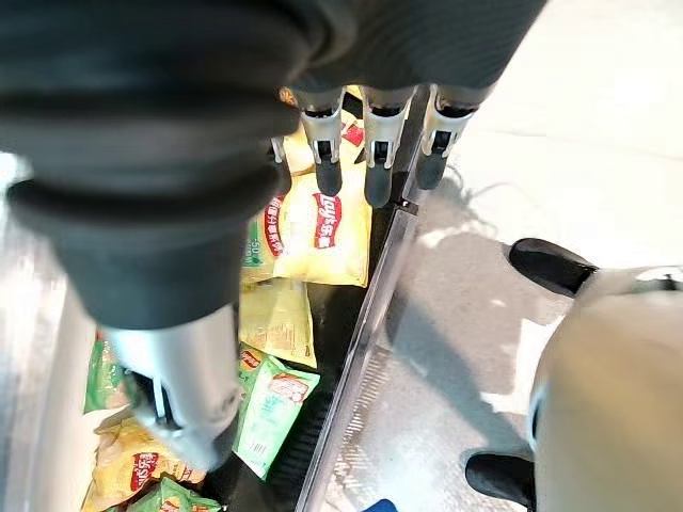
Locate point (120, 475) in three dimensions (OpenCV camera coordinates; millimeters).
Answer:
(-283, 280, 464)

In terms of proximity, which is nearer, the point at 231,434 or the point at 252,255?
the point at 231,434

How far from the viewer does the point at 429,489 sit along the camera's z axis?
637mm

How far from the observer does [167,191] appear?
50 mm

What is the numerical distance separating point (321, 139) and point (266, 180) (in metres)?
0.100

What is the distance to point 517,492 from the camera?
0.529 m

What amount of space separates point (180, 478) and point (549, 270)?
657 millimetres

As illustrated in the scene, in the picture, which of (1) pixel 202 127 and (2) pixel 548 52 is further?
(2) pixel 548 52

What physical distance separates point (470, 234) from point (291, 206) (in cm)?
36.5

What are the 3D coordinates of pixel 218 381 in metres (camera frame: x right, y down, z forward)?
(-0.023, 0.024, 0.074)

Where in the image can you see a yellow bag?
[314,228]

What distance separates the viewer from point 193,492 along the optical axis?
1.607 ft

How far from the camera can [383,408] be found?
65.9 cm

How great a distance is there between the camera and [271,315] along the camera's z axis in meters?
0.445

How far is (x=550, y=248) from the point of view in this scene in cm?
57.1

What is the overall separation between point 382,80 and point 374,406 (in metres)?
0.669

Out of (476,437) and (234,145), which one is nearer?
(234,145)

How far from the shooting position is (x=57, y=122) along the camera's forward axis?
0.042 meters
